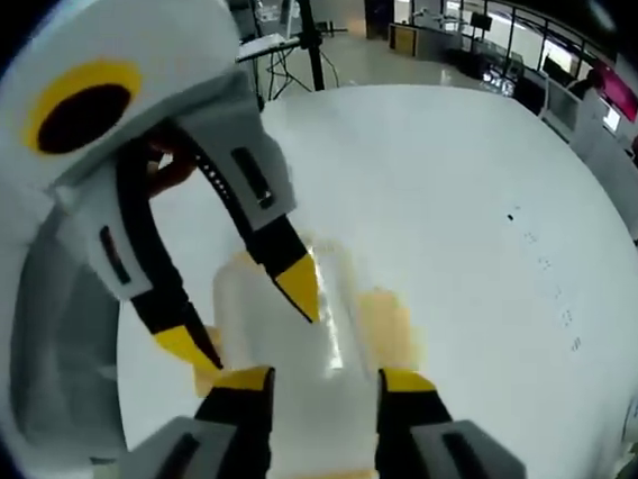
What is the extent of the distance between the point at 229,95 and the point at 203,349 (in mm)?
127

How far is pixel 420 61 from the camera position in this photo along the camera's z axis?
2.936 meters

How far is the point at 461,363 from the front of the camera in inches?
6.87

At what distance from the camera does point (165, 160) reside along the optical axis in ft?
1.473

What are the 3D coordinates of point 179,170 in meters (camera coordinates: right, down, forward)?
(-0.074, -0.038, 0.107)

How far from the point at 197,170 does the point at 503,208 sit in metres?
0.520

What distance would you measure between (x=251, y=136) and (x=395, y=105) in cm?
50.3

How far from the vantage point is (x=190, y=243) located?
291 millimetres

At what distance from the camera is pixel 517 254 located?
0.751ft

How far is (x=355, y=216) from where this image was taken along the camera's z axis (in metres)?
0.284

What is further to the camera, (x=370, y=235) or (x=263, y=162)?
(x=370, y=235)

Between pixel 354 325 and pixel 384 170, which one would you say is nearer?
pixel 354 325

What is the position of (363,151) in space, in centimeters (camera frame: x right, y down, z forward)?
(7.1, -14.3, 35.9)

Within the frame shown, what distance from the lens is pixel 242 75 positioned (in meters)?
0.070

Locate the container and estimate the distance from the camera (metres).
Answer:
(298, 326), 0.217 metres

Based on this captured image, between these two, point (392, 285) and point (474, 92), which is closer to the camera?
point (392, 285)

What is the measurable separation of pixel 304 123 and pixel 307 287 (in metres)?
0.403

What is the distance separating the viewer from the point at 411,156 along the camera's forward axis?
343mm
